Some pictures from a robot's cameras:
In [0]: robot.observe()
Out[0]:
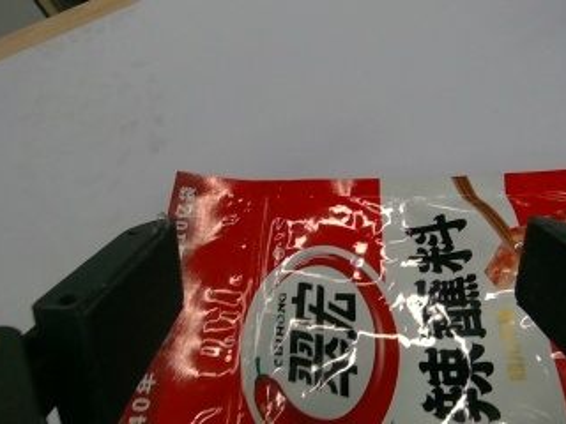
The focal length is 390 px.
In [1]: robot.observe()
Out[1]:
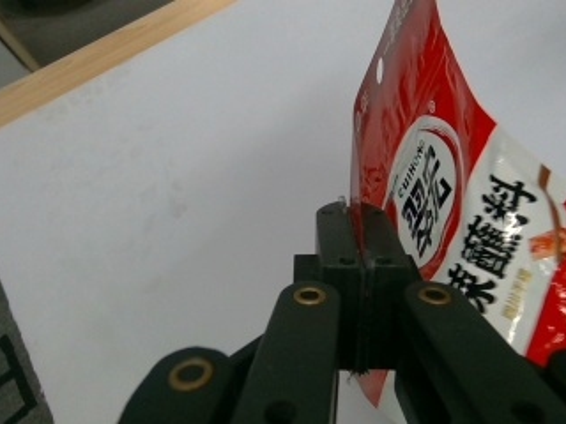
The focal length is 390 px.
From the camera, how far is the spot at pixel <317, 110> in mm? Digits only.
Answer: 309
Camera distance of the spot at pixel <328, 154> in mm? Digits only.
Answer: 286
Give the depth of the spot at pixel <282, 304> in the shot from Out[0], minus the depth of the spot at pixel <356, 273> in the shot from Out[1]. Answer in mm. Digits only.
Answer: 87
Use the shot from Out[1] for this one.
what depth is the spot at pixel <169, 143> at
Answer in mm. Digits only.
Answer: 313
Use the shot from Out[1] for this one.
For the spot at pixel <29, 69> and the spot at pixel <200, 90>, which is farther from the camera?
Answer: spot at pixel <29, 69>
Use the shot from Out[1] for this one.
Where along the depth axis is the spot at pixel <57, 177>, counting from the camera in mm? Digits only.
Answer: 312
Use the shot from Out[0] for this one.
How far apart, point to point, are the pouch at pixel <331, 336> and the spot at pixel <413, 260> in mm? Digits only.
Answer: 49
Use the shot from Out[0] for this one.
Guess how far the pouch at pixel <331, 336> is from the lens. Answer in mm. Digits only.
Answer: 158
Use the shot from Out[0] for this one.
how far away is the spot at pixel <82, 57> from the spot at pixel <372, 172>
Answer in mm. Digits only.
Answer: 261
